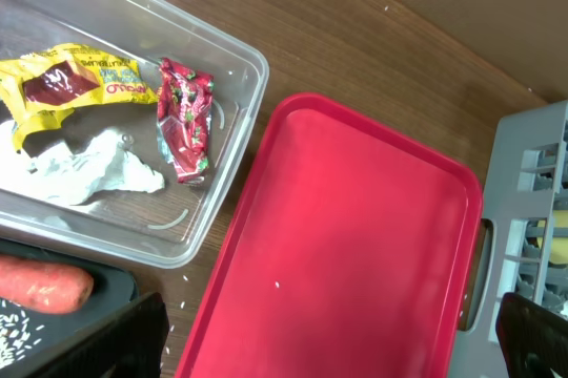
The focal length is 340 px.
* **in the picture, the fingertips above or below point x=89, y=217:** Below.
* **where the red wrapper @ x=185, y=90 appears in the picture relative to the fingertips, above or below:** Above.
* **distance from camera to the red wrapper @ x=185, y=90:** 329 millimeters.
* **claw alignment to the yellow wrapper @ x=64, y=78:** 213 millimeters left; 34 millimeters up.
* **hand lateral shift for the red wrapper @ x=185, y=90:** 144 millimeters left.
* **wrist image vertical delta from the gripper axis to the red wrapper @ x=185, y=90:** 14 millimeters up.
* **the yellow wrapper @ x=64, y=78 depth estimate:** 267 millimeters.
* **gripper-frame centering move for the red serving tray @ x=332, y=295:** 2 millimeters left; 201 millimeters down.
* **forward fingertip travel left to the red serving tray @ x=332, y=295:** 219 millimeters.
